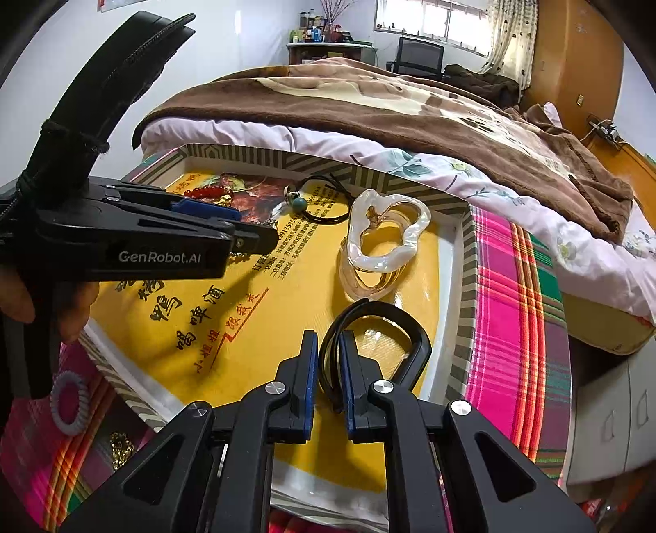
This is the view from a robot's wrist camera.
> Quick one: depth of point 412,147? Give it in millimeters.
431 millimeters
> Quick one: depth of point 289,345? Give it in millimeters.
138 millimeters
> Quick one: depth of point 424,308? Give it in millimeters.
156 millimeters
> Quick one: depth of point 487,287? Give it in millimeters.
171 millimeters
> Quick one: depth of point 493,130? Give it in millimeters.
654 millimeters
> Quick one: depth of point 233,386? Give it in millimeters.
122 millimeters
